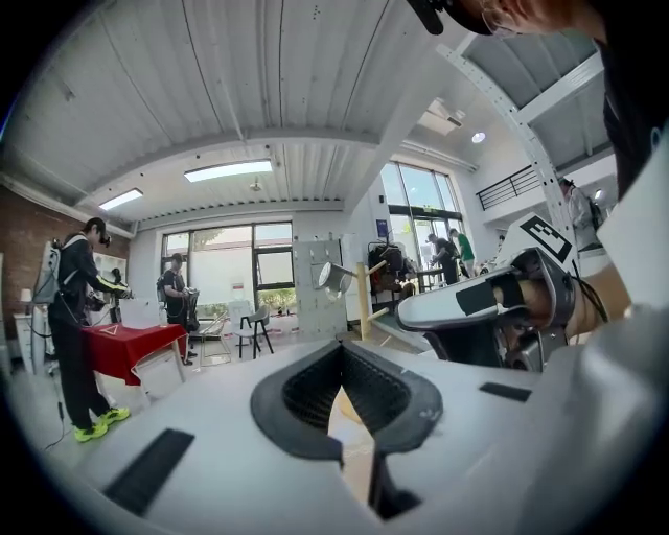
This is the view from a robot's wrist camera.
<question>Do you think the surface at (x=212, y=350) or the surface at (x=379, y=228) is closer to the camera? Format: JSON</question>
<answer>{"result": "surface at (x=212, y=350)"}</answer>
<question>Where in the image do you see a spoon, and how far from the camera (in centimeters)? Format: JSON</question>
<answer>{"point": null, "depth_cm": null}</answer>
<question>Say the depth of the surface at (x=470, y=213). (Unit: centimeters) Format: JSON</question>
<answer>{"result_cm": 472}</answer>
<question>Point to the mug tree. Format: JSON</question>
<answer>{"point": [363, 297]}</answer>
